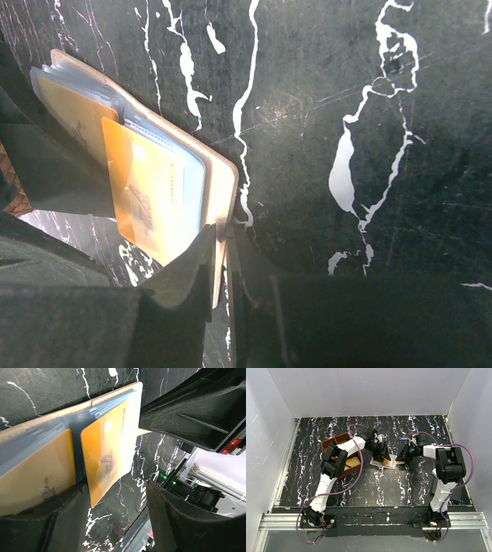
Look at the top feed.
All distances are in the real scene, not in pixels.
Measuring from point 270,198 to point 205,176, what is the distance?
0.032m

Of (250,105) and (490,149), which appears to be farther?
(250,105)

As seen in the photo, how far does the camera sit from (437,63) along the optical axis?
76 mm

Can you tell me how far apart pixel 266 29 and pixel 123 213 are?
0.141 metres

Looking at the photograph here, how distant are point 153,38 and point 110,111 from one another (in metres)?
0.048

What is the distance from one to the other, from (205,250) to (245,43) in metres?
0.069

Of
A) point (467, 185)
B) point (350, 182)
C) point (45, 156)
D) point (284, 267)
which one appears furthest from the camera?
point (45, 156)

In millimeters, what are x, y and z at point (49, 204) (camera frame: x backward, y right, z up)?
(-200, -123, -13)

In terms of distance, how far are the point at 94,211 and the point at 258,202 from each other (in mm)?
121

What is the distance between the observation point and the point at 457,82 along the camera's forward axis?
75 millimetres

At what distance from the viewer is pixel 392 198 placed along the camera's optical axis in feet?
0.314

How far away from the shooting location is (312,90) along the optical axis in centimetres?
9.9

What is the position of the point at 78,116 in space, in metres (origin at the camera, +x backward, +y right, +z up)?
(-0.186, -0.097, 0.039)

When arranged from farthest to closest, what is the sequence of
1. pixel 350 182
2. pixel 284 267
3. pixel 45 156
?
pixel 45 156
pixel 284 267
pixel 350 182

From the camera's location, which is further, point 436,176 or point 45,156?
point 45,156

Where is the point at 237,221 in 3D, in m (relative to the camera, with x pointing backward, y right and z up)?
(-0.149, -0.004, -0.017)

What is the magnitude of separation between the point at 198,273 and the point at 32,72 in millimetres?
182

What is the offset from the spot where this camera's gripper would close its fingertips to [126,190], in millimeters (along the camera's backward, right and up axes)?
(-34, -49, 16)

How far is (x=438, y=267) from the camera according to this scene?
0.309 feet

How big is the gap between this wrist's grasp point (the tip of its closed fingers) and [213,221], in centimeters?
0.5

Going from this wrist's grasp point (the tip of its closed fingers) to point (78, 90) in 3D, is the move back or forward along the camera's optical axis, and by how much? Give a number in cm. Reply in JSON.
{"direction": "forward", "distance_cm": 2.8}

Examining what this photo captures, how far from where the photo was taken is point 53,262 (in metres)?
0.143

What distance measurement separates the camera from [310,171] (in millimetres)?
111

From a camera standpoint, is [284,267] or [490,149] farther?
[284,267]

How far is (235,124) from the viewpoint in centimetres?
12.6

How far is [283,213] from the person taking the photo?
0.418ft

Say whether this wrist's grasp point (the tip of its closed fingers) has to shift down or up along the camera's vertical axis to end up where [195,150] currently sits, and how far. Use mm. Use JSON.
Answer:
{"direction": "up", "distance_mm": 33}
